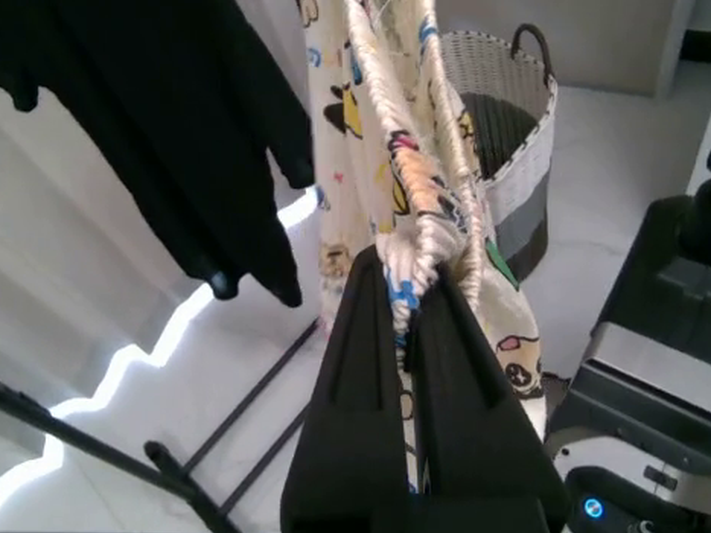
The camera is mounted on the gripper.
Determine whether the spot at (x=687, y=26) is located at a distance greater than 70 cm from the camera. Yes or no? Yes.
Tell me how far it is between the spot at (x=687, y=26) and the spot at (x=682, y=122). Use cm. 31.8
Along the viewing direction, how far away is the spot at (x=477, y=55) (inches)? 45.0
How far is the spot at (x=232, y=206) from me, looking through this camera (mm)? 739
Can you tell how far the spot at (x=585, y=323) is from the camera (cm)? 108.2
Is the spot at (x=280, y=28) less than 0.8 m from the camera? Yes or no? No.
